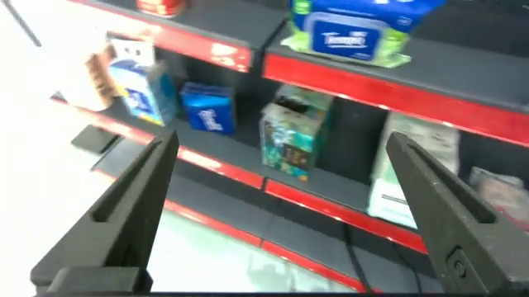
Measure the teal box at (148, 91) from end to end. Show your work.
Actual span ≈ 19.0 cm
Opposite edges: (133, 60), (165, 124)
Span in pixels = √((165 − 133)² + (124 − 60)²) = 72 px
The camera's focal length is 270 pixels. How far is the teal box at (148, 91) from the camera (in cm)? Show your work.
Distance = focal length × actual span / span in pixels = 270 × 19.0 / 72 = 71.2 cm
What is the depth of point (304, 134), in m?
0.58
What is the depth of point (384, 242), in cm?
98.3
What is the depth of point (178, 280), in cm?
104.8
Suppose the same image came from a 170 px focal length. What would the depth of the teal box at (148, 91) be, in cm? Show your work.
Distance = focal length × actual span / span in pixels = 170 × 19.0 / 72 = 44.9 cm
